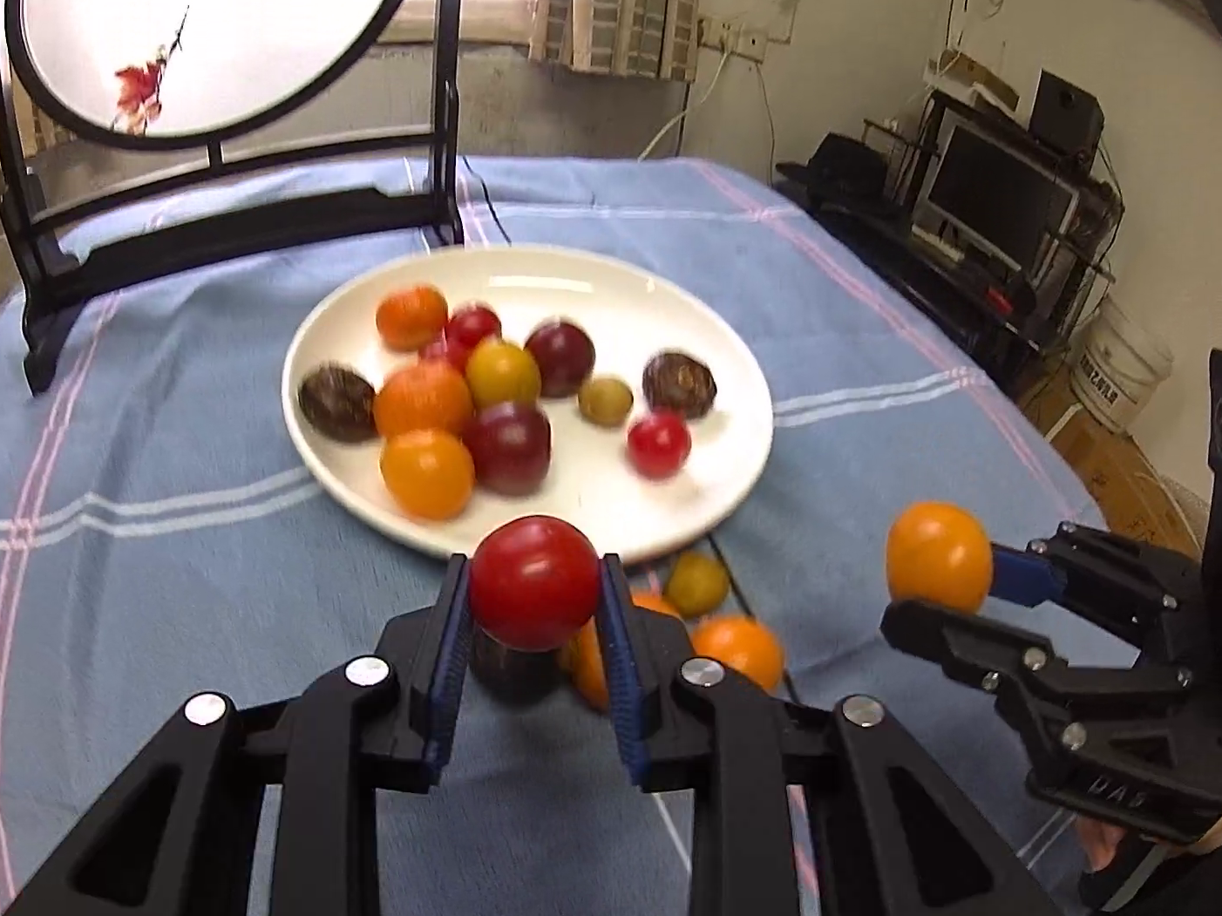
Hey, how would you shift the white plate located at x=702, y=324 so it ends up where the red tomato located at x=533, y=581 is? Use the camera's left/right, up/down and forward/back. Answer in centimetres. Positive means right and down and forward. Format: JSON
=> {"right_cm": -10.6, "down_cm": 10.0, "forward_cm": -21.9}
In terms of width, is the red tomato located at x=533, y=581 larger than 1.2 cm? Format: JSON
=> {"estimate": true}
